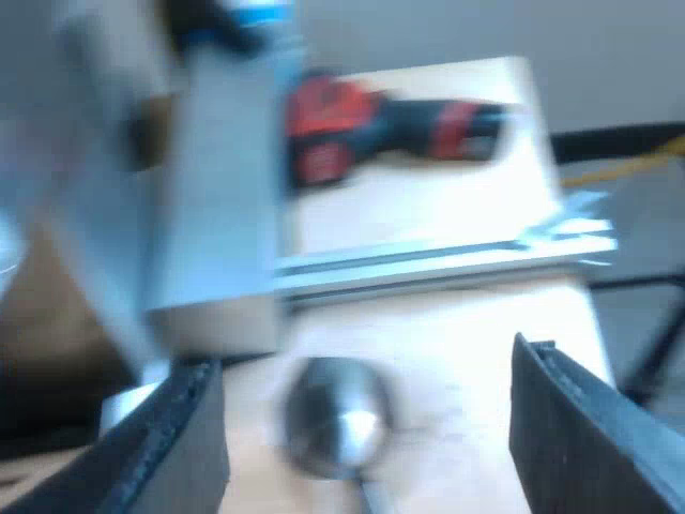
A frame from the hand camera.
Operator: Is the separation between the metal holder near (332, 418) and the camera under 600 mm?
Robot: yes
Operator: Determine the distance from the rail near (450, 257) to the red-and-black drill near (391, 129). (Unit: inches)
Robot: I get 5.6 in.
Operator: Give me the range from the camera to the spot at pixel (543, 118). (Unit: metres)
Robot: 1.413 m.
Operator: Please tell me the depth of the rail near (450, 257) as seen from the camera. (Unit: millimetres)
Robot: Somewhere near 489 mm.
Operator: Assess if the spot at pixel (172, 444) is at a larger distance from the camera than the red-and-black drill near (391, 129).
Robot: no
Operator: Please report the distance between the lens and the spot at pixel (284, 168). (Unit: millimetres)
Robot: Its depth is about 548 mm.
